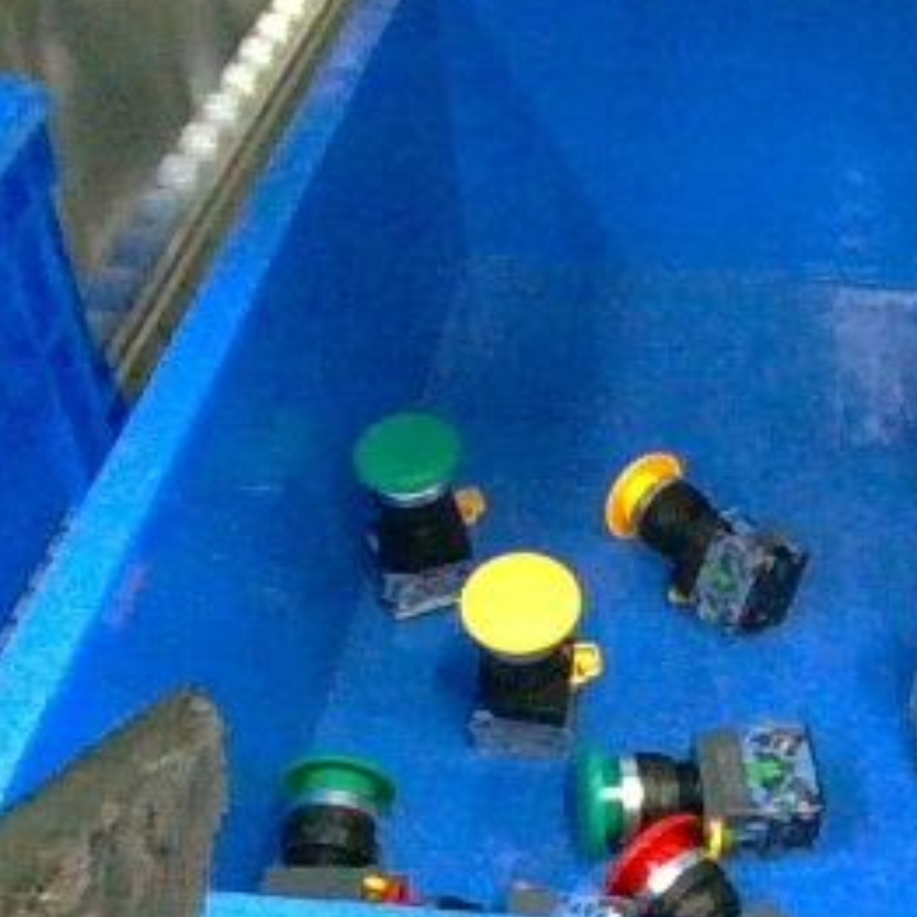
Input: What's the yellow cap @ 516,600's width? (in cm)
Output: 3.8
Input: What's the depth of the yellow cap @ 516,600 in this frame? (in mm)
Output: 450
